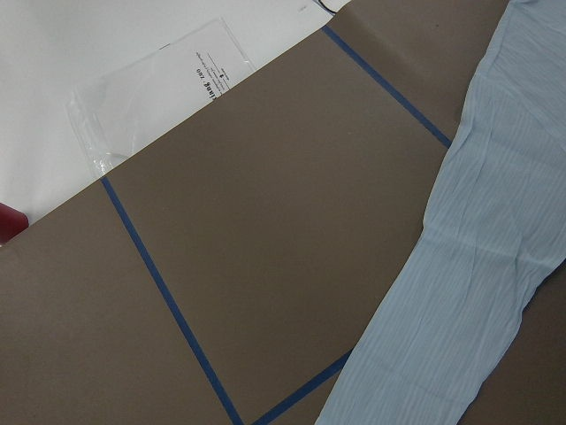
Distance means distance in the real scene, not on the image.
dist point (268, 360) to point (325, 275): 118mm
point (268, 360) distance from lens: 471mm
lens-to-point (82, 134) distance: 776mm
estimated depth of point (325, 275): 494mm
